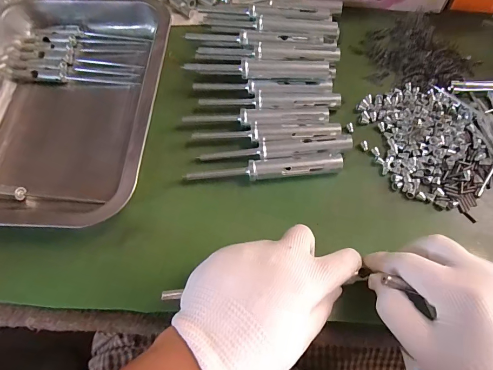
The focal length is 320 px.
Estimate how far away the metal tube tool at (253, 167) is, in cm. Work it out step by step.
Edge pixels: (182, 178), (343, 162)
Actual size across the line of sight ≈ 15.1 cm
Apparent size = √((343 - 182)² + (178 - 162)²) = 162 px
Depth = focal length × actual size / apparent size = 320 × 15.1 / 162 = 29.8 cm
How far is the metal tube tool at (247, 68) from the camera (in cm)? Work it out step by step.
Edge pixels: (184, 69), (329, 69)
Actual size across the line of sight ≈ 14.8 cm
Apparent size = 329 - 184 = 145 px
Depth = focal length × actual size / apparent size = 320 × 14.8 / 145 = 32.7 cm
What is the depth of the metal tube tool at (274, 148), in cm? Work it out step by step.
Edge pixels: (197, 157), (352, 142)
Actual size across the line of sight ≈ 14.8 cm
Apparent size = √((352 - 197)² + (157 - 142)²) = 156 px
Depth = focal length × actual size / apparent size = 320 × 14.8 / 156 = 30.4 cm
